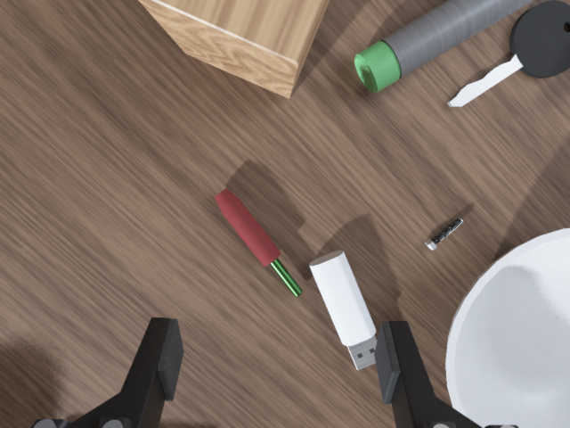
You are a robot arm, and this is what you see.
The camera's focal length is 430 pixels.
To center on the marker near (428, 38), the arm must translate right.
Looking down the gripper's axis, the fingertips are behind the key near (530, 49) by 8.7 cm.
The side-to-side move that centers the gripper on the spot at (166, 244) is 4.6 cm left.
Along where the gripper points, the separation between its tips and the plug near (346, 307) is 3.2 cm.
